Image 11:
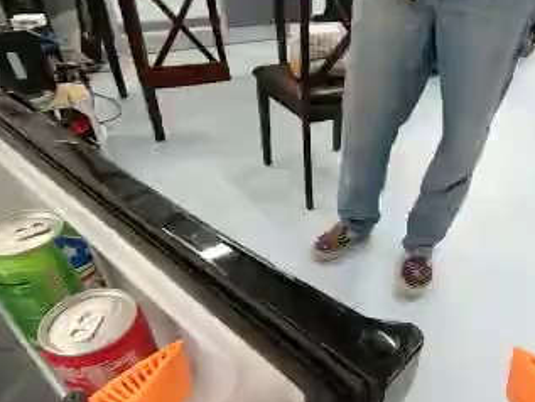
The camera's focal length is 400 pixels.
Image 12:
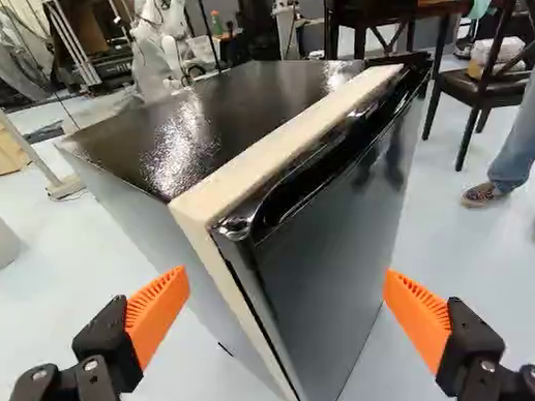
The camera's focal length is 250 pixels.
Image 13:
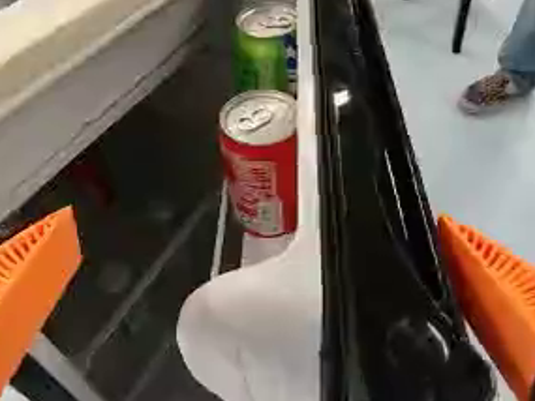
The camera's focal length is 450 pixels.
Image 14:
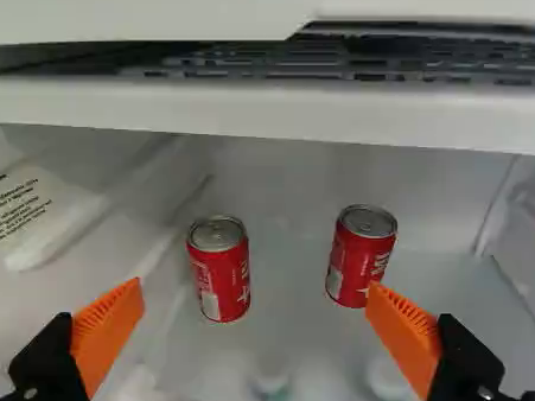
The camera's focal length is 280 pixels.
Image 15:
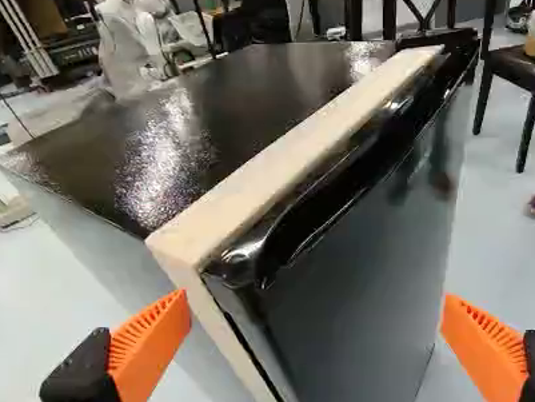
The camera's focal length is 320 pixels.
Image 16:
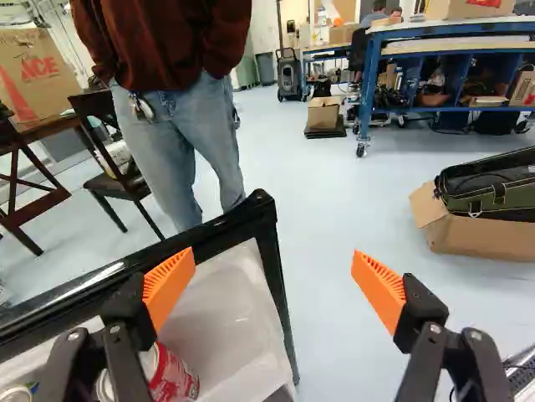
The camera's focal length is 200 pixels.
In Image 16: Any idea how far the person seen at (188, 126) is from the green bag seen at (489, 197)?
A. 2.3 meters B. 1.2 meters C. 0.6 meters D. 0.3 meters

B

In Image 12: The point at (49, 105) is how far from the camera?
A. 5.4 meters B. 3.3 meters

A

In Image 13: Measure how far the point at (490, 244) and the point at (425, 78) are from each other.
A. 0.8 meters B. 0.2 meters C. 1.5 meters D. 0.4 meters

C

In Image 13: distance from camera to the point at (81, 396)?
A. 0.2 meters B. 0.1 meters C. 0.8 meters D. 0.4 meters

D

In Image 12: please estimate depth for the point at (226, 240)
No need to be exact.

0.2 meters

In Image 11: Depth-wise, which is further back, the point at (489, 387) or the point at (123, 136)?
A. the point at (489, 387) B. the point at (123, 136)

B

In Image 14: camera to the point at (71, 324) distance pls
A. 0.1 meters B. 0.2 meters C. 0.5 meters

A

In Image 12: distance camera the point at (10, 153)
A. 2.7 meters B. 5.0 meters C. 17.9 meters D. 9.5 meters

A

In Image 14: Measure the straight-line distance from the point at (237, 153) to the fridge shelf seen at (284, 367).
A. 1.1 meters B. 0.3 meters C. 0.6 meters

B

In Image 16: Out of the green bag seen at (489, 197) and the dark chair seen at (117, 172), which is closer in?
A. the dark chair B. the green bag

B

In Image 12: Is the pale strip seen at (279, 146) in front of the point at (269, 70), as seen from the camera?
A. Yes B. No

A

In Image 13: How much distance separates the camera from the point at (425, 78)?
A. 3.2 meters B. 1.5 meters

B

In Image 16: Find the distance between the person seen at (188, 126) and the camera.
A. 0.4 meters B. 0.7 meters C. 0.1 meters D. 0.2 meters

B

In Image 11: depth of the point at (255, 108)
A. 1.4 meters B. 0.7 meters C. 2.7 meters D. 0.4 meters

C

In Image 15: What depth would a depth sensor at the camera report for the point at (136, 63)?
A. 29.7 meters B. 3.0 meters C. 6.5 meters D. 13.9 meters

B

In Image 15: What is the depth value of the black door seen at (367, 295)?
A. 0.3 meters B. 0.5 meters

A

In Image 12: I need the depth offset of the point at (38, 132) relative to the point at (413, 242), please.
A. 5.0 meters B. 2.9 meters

B

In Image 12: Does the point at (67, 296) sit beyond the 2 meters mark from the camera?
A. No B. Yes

A

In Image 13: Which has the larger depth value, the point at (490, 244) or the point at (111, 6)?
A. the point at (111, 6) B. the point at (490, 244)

A

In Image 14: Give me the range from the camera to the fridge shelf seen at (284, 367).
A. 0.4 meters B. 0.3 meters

B

